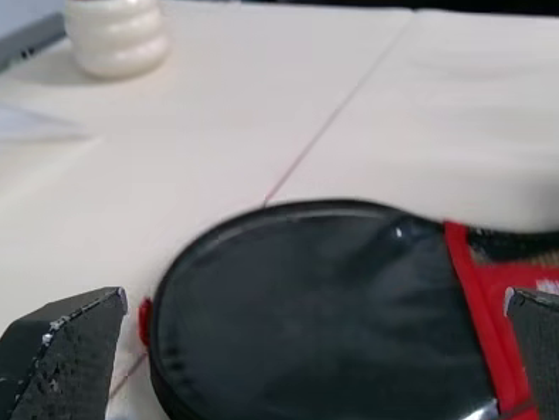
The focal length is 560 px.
Along the camera's viewing axis, the spot at <266, 291> is 0.282 m out.
The range from the camera to the spot at <264, 243> is 0.313 m.
Of the spot at <352, 382> and the spot at <524, 354>, the camera is farther from the spot at <352, 382>.
By my estimate, the spot at <47, 329> is 0.070 m from the camera.
The spot at <70, 7> appears at a camera distance of 0.530 m.
From the viewpoint of this photo, the spot at <267, 319> is 0.266 m away.
The spot at <267, 319> and the spot at <47, 329> sit about 0.201 m from each other.
Going straight from the spot at <266, 291> to the spot at <264, 243> covers 0.038 m.
